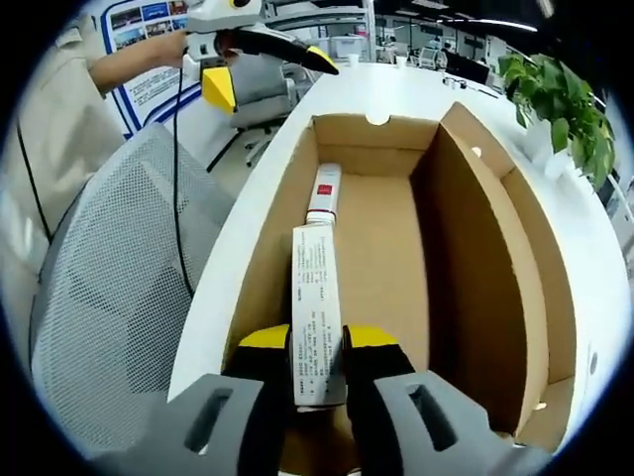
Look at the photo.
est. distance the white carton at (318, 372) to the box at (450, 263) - 0.146 m
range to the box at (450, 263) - 0.161 m
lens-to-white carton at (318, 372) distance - 0.088 m
